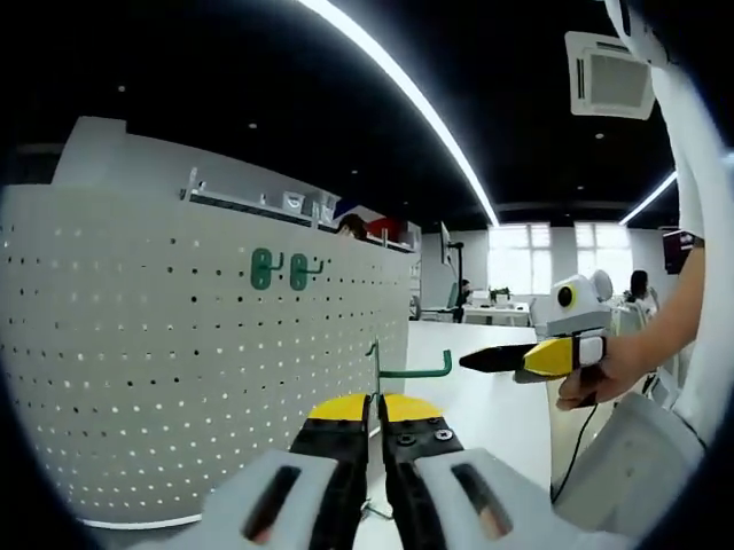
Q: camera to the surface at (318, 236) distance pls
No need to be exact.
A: 0.3 m
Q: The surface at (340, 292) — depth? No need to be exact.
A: 0.3 m
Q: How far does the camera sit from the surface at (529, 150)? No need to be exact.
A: 2.4 m
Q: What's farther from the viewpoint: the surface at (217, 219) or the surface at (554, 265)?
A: The surface at (554, 265)
